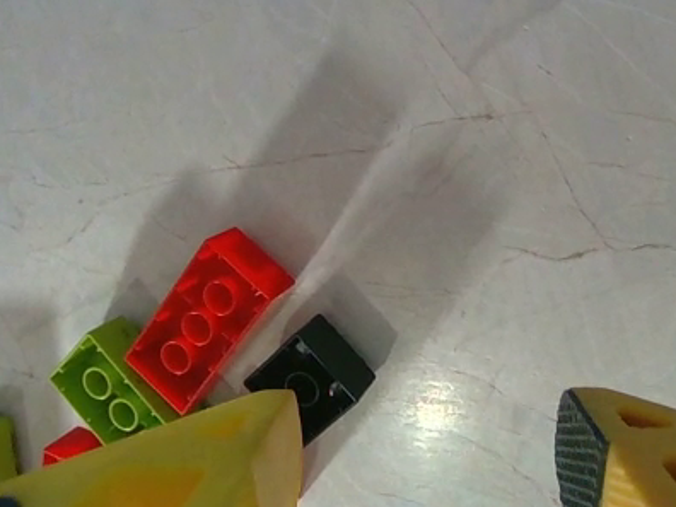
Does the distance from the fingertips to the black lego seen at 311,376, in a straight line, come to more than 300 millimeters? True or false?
False.
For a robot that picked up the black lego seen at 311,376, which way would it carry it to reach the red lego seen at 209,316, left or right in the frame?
Left.
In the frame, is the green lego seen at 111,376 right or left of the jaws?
Left.
